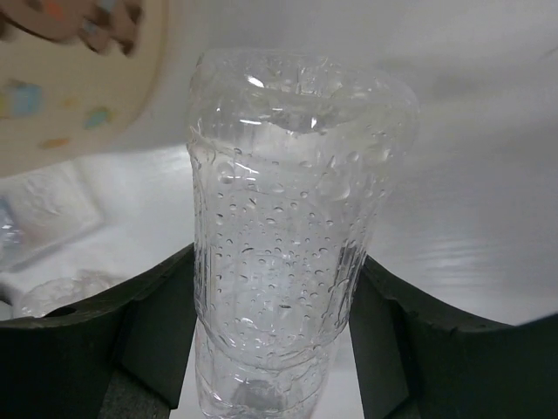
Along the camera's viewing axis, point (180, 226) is 10in out.
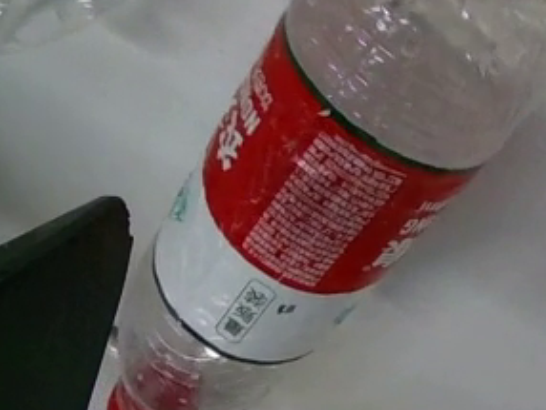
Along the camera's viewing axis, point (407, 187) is 7in out.
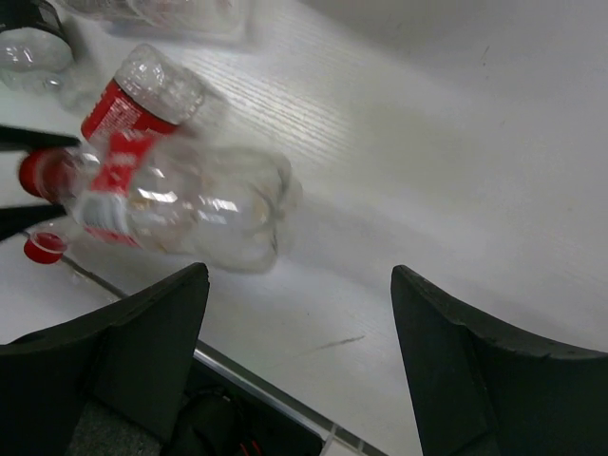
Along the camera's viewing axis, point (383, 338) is 13in out.
